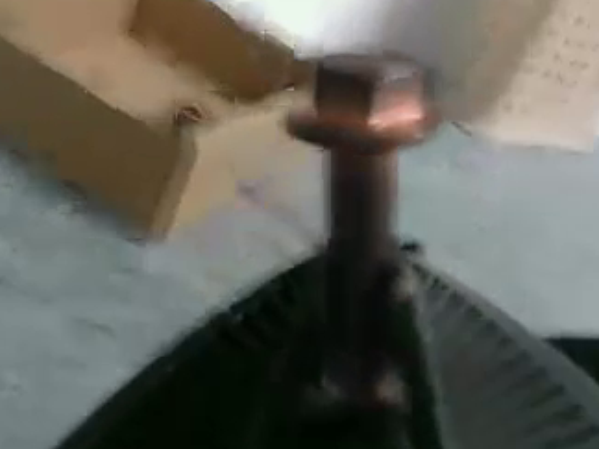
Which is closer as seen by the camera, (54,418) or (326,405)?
(326,405)

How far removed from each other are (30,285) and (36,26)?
8.54 inches

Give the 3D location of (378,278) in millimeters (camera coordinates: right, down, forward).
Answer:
(11, 8, 118)

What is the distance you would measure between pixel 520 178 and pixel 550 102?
0.097m

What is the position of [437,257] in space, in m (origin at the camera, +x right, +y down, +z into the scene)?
(0.071, 0.017, 0.427)

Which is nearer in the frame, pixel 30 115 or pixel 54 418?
pixel 54 418

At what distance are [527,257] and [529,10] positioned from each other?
19.5 cm

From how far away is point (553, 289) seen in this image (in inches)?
17.50

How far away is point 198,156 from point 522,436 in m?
0.287

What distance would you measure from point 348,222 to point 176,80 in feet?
1.235

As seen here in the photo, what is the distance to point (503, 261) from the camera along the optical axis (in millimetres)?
449

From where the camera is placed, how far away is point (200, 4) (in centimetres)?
46.9

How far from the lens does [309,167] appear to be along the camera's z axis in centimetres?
45.7

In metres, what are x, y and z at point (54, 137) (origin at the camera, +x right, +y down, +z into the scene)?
(-0.096, -0.035, 0.340)

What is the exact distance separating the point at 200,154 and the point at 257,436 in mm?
275

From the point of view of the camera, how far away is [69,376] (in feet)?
0.914

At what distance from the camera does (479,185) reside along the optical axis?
20.42 inches

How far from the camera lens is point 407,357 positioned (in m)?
0.103

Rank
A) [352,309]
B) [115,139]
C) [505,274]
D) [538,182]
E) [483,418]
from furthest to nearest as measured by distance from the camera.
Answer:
1. [538,182]
2. [505,274]
3. [115,139]
4. [352,309]
5. [483,418]

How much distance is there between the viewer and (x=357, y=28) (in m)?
0.667

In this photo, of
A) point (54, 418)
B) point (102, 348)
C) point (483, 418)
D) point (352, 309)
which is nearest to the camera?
point (483, 418)

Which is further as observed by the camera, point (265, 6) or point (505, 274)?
point (265, 6)

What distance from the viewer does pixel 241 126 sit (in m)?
0.387
